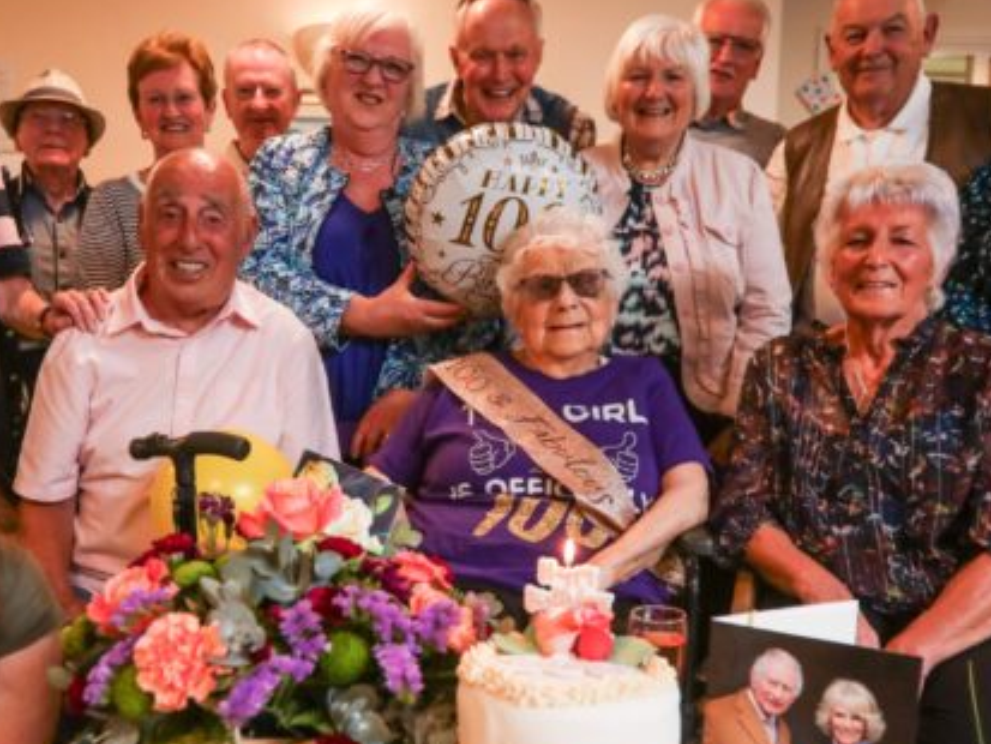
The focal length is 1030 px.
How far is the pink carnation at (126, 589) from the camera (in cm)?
109.2
